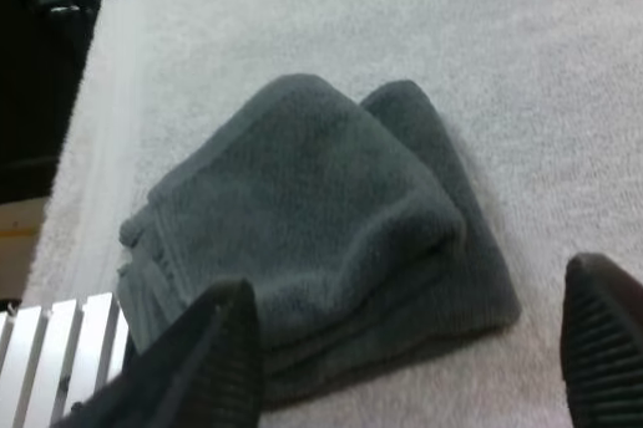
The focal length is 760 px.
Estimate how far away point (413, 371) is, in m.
0.278
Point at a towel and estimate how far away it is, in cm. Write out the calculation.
Pixel: (323, 198)
Endpoints: (121, 303), (464, 175)
Size in pixels = sqrt((464 - 121)^2 + (303 - 175)^2) = 366 px
Physical size ≈ 15.1 cm
Depth = focal length * physical size / size in pixels = 760 * 15.1 / 366 = 31.4 cm
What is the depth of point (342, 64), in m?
0.413
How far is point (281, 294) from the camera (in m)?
0.282
